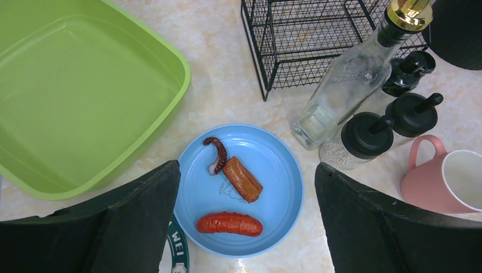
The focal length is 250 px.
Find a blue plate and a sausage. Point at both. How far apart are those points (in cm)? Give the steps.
Blue plate: pixel (208, 195), depth ~ 37.9 cm
Sausage: pixel (235, 223), depth ~ 34.5 cm
Gap in the image plane ~ 5.2 cm
Depth gap = 37.9 - 34.5 = 3.4 cm
Straight-line distance = sqrt(gap in the image plane**2 + depth gap**2) = sqrt(5.2**2 + 3.4**2) = 6.2 cm
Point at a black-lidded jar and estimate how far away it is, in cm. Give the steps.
Position in the image: (362, 140)
Edge pixels: (346, 122), (369, 160)
Apparent size = sqrt((369 - 346)**2 + (160 - 122)**2) = 44 px
Real size ~ 5.9 cm
Depth = focal length * real size / apparent size = 250 * 5.9 / 44 = 33.5 cm
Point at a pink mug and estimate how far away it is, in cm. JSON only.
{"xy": [440, 186], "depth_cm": 31.9}
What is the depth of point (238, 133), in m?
0.410
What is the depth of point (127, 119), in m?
0.419
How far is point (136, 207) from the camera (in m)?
0.091
